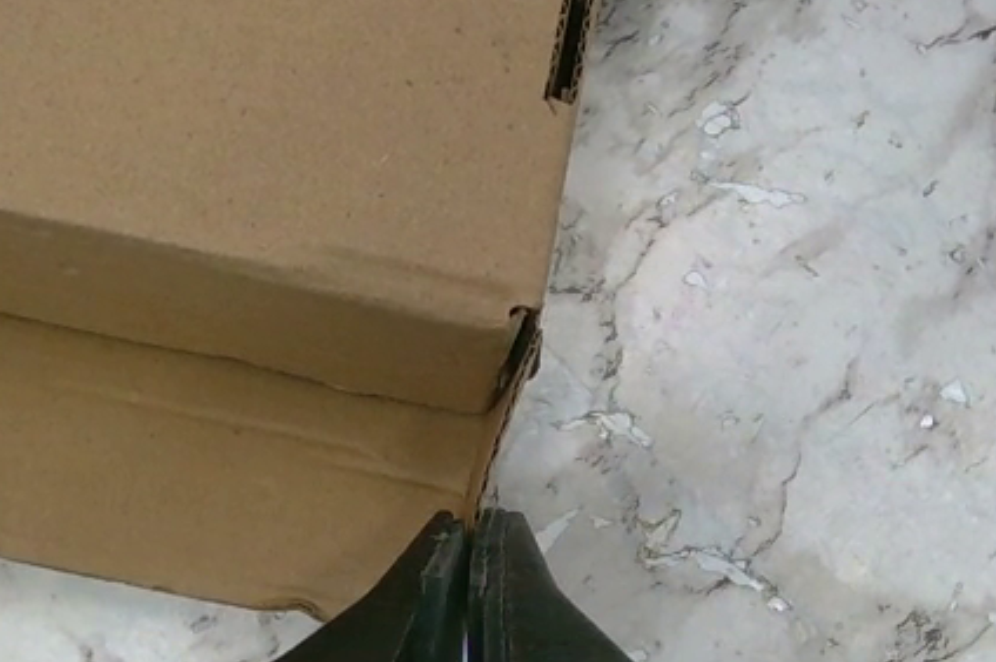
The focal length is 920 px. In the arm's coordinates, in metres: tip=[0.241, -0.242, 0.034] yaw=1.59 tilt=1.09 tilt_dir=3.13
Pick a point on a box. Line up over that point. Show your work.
Box: at (163, 146)
Going straight down, the gripper lands at: (472, 543)
Error right in the picture ≈ -0.043 m
Error up in the picture ≈ 0.049 m
Picture right, in the arm's axes = (cos(yaw), sin(yaw)) = (cos(1.59), sin(1.59)) = (-0.019, 1.000)
Picture up, in the arm's axes = (-sin(yaw), cos(yaw)) = (-1.000, -0.019)
Move = error right × picture right + error up × picture up = -0.043 × (-0.019, 1.000) + 0.049 × (-1.000, -0.019) = (-0.048, -0.044) m
Target = tip + move = (0.241, -0.242) + (-0.048, -0.044) = (0.193, -0.286) m
Length of the move = √((-0.048)² + (-0.044)²) = 0.065 m
Lined up to begin with (within 0.02 m)? 0.065 ≥ 0.02, so no
